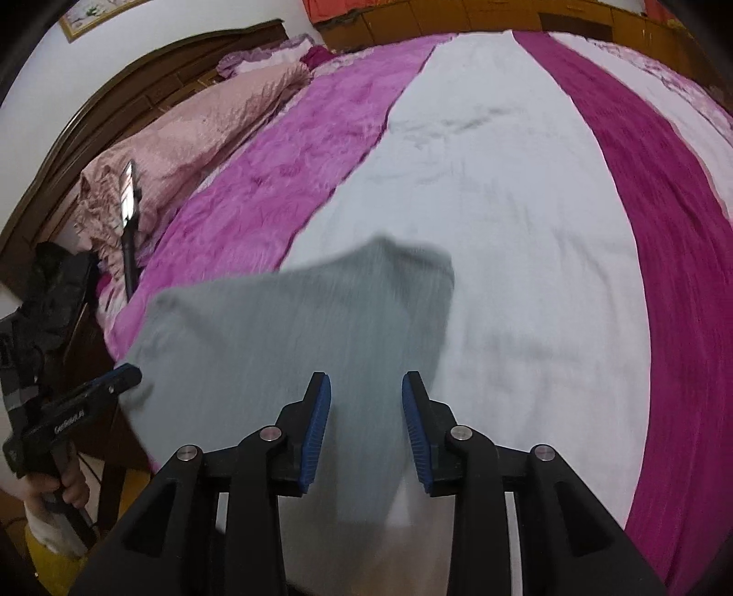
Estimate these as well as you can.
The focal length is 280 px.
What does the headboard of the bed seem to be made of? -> It seems to be made of dark brown wood.
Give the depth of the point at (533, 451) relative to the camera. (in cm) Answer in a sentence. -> It's roughly 6.5 cm from the lens.
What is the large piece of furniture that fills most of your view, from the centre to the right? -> It is a bed.
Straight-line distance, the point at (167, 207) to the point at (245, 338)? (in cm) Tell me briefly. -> About 49.3 cm apart.
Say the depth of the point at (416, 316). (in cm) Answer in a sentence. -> I'd say 15.9 cm.
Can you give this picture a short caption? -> Grey cloth on a striped bed
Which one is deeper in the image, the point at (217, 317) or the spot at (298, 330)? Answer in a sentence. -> That's the point at (217, 317).
